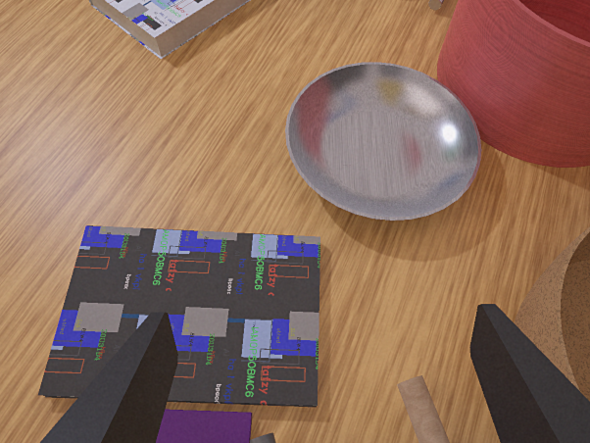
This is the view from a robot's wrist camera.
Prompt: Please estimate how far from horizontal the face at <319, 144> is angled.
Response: Roughly 25 degrees.

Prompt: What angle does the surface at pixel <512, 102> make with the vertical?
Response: Roughly 1 degree.

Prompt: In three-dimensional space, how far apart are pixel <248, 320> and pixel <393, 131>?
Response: Roughly 0.24 m.

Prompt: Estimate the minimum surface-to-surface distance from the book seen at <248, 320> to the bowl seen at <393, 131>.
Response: Roughly 0.03 m.

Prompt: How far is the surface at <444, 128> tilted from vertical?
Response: Roughly 55 degrees.

